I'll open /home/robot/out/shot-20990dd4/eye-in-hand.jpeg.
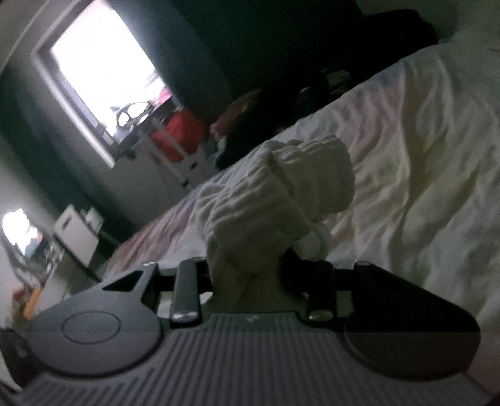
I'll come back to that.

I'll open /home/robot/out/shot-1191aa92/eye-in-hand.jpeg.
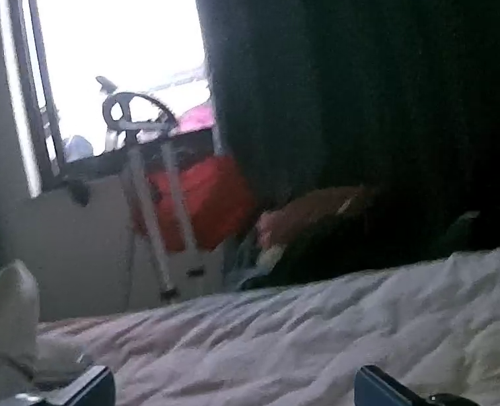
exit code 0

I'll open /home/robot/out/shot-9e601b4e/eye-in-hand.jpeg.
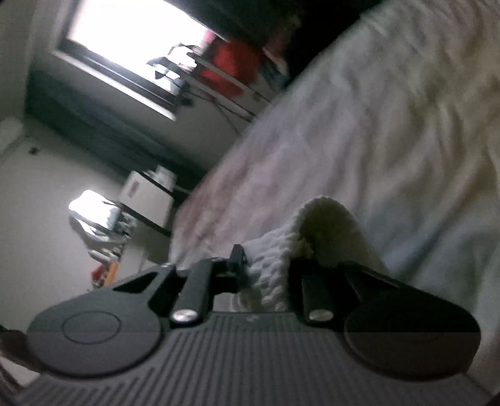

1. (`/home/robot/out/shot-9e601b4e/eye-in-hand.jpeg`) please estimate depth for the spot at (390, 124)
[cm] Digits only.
23.6
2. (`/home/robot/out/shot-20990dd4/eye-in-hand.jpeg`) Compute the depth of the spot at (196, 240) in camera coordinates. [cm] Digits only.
54.1
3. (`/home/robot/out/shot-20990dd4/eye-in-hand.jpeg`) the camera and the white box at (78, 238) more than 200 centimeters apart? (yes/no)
No
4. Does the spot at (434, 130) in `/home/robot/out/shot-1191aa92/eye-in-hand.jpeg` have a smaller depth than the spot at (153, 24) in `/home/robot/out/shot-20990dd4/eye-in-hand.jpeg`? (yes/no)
No
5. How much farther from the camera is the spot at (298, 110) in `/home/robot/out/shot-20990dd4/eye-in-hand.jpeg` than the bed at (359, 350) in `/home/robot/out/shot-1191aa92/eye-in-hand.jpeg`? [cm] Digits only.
56.8
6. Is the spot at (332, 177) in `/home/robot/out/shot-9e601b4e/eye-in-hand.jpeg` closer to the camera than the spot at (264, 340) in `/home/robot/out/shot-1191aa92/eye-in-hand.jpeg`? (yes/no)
Yes
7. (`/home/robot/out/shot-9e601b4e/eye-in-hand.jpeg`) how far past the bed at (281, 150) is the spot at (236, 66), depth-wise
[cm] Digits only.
64.8
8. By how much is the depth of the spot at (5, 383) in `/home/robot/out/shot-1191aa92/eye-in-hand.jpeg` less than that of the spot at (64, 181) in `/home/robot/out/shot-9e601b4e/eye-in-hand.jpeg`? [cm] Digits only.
112.3
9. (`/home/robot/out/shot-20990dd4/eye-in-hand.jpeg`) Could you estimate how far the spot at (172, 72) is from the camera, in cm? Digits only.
131.6
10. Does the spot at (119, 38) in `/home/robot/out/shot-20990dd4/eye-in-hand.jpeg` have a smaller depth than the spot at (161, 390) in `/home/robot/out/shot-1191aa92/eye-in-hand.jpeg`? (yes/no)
No
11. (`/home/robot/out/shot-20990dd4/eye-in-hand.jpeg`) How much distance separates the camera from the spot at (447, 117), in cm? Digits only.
32.9
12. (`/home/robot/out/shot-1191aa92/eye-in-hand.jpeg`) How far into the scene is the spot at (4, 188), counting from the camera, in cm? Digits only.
185.1
